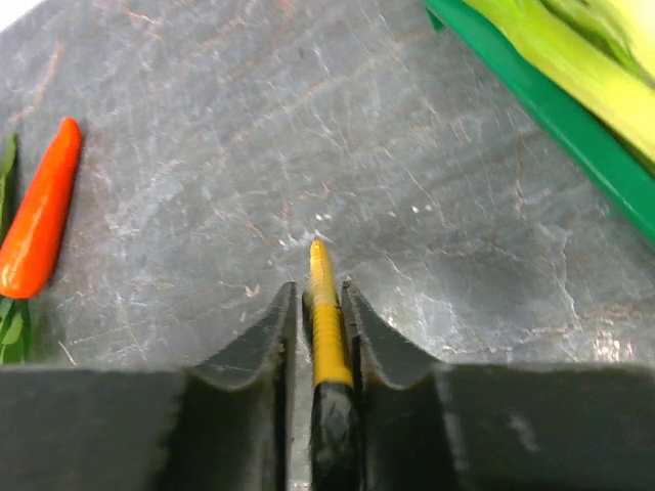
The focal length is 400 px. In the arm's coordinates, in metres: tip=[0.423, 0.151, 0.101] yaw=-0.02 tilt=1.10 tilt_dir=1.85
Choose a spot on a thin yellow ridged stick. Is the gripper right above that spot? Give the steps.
Thin yellow ridged stick: pixel (331, 367)
Where the gripper would land: (319, 295)
Error right in the image ≈ 0.027 m
Error up in the image ≈ -0.018 m
Image right, in the arm's axes = (cos(yaw), sin(yaw)) = (cos(-0.02), sin(-0.02)) = (1.000, -0.020)
Image up, in the arm's axes = (-sin(yaw), cos(yaw)) = (0.020, 1.000)
Move = error right · image right + error up · image up = 0.027 · (1.000, -0.020) + (-0.018) · (0.020, 1.000) = (0.027, -0.019) m
New position = tip + move = (0.423, 0.151) + (0.027, -0.019) = (0.450, 0.132) m
Length of the move = √(0.027² + (-0.019)²) = 0.033 m
Lined up (within 0.02 m)? 0.033 ≥ 0.02, so no
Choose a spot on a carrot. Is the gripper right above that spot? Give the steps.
Carrot: pixel (33, 240)
Where the gripper would land: (319, 295)
Error right in the image ≈ -0.334 m
Error up in the image ≈ 0.053 m
Image right, in the arm's axes = (cos(yaw), sin(yaw)) = (cos(-0.02), sin(-0.02)) = (1.000, -0.020)
Image up, in the arm's axes = (-sin(yaw), cos(yaw)) = (0.020, 1.000)
Move = error right · image right + error up · image up = -0.334 · (1.000, -0.020) + 0.053 · (0.020, 1.000) = (-0.333, 0.060) m
New position = tip + move = (0.423, 0.151) + (-0.333, 0.060) = (0.090, 0.211) m
Length of the move = √((-0.333)² + 0.060²) = 0.338 m
Lined up (within 0.02 m)? 0.338 ≥ 0.02, so no
